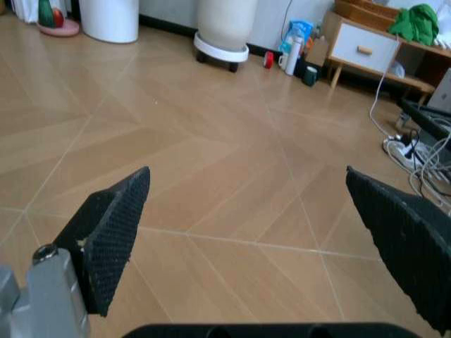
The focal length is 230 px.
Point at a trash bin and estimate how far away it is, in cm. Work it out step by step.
Position in the image: (108, 20)
Edges: (82, 21), (138, 21)
Span in pixels = 138 − 82 = 56 px
Actual span ≈ 33.0 cm
Depth = focal length × actual span ÷ span in pixels = 230 × 33.0 ÷ 56 = 135.5 cm
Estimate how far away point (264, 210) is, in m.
0.75
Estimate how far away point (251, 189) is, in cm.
80.2
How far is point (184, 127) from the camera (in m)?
0.97
